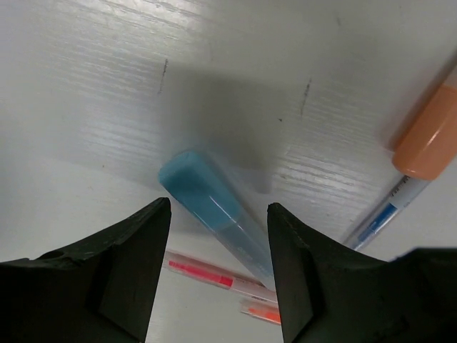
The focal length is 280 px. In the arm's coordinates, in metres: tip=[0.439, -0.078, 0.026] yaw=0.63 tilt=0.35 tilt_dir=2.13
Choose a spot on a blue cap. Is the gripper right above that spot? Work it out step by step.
Blue cap: pixel (197, 183)
Spot straight below the gripper: (217, 205)
Error right in the picture ≈ -0.009 m
Error up in the picture ≈ 0.016 m
Picture right, in the arm's axes = (cos(yaw), sin(yaw)) = (cos(0.63), sin(0.63)) = (0.808, 0.589)
Picture up, in the arm's axes = (-sin(yaw), cos(yaw)) = (-0.589, 0.808)
Move = error right · picture right + error up · picture up = -0.009 · (0.808, 0.589) + 0.016 · (-0.589, 0.808) = (-0.017, 0.008) m
Target = tip + move = (0.439, -0.078) + (-0.017, 0.008) = (0.422, -0.070) m
Length of the move = √((-0.017)² + 0.008²) = 0.019 m
Lined up (within 0.02 m)? 0.019 < 0.02, so yes
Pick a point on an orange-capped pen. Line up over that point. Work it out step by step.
Orange-capped pen: pixel (428, 139)
Spot straight below the gripper: (217, 205)
Error right in the picture ≈ 0.096 m
Error up in the picture ≈ 0.040 m
Picture right, in the arm's axes = (cos(yaw), sin(yaw)) = (cos(0.63), sin(0.63)) = (0.808, 0.589)
Picture up, in the arm's axes = (-sin(yaw), cos(yaw)) = (-0.589, 0.808)
Move = error right · picture right + error up · picture up = 0.096 · (0.808, 0.589) + 0.040 · (-0.589, 0.808) = (0.054, 0.089) m
Target = tip + move = (0.439, -0.078) + (0.054, 0.089) = (0.493, 0.011) m
Length of the move = √(0.054² + 0.089²) = 0.104 m
Lined up already (within 0.02 m)? 0.104 ≥ 0.02, so no
